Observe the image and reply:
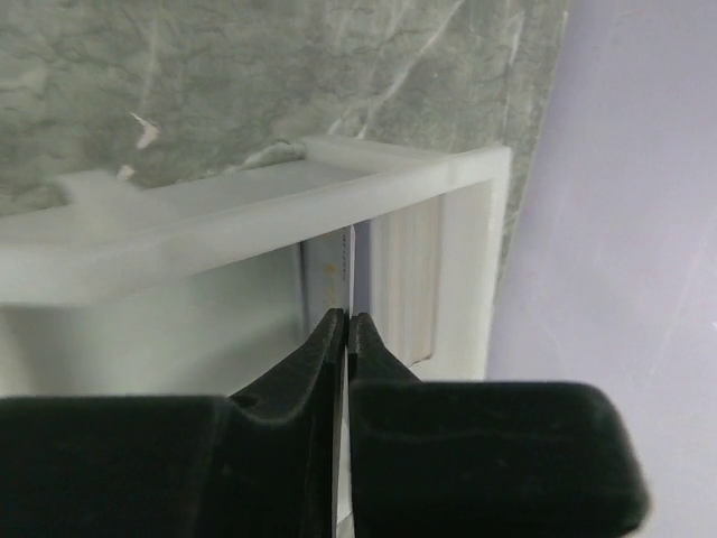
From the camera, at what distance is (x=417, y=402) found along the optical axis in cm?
3.4

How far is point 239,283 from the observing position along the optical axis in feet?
0.592

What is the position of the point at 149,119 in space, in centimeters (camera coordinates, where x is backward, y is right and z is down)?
(-14.7, -7.3, -4.9)

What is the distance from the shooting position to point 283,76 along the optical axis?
0.175m

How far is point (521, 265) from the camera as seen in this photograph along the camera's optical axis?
1.337 ft

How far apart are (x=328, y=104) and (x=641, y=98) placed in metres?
0.267

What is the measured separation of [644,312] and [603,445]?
1.197 ft

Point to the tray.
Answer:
[370,185]

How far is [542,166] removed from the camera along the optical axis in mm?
387

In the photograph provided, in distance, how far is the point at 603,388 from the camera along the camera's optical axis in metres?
0.364

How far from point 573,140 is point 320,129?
26.2cm

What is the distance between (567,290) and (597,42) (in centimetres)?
20.2

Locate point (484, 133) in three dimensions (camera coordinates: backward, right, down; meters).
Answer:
(-0.282, 0.076, -0.085)

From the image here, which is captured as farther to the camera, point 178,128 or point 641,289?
point 641,289

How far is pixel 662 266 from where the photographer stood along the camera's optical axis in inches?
12.86

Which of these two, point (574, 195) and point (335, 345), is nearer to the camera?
point (335, 345)

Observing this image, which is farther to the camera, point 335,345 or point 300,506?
point 335,345

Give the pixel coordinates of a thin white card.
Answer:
[350, 261]

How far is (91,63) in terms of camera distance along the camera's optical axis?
5.17 inches
